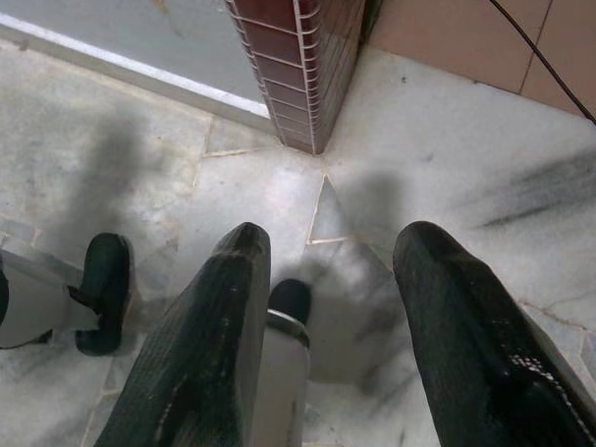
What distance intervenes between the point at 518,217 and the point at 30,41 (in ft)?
2.794

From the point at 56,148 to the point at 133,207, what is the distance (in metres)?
0.177

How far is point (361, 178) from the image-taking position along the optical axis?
659 mm

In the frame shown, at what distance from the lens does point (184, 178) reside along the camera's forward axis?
674mm

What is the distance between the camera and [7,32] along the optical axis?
669 millimetres

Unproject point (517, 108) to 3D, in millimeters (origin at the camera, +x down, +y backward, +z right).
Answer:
(-189, -644, 361)

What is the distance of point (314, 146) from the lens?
61.6 cm

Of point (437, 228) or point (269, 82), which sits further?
point (269, 82)

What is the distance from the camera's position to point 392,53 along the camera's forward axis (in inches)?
26.37

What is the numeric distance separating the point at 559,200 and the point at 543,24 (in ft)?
0.973

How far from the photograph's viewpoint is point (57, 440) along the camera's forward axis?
65.1 cm

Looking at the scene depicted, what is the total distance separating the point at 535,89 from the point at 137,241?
707mm

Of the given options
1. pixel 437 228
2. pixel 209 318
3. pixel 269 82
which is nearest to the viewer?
pixel 209 318

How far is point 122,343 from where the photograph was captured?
0.661 m

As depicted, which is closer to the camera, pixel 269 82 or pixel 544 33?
pixel 269 82

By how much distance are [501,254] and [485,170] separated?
13.8 centimetres

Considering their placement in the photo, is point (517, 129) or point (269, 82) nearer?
point (269, 82)

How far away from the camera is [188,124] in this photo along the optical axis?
680mm

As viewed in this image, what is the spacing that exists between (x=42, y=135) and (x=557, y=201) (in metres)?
0.874

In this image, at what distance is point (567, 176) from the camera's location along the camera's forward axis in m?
0.631

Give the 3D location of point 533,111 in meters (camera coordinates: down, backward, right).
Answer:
(-0.183, -0.642, 0.386)

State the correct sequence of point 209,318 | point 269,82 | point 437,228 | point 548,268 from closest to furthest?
point 209,318
point 437,228
point 269,82
point 548,268

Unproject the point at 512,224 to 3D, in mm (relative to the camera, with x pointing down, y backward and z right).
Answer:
(2, -631, 343)
